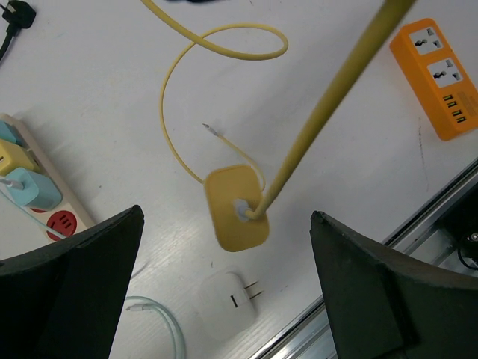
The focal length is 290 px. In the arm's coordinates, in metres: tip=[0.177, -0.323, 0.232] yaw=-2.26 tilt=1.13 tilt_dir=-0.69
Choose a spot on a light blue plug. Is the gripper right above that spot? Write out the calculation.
Light blue plug: at (40, 194)
Going straight down, the gripper lands at: (226, 216)
Gap right in the image ≈ -0.215 m
Gap up in the image ≈ 0.043 m
Image right, in the arm's axes = (cos(yaw), sin(yaw)) = (cos(-2.26), sin(-2.26)) = (-0.636, -0.772)
Image up, in the arm's axes = (-sin(yaw), cos(yaw)) = (0.772, -0.636)
Move = gap right × image right + gap up × image up = -0.215 × (-0.636, -0.772) + 0.043 × (0.772, -0.636) = (0.170, 0.139) m
Target = tip + move = (0.177, -0.323) + (0.170, 0.139) = (0.347, -0.184) m
Distance to move = √(0.170² + 0.139²) = 0.220 m
Lined up (within 0.02 m)? 0.220 ≥ 0.02, so no
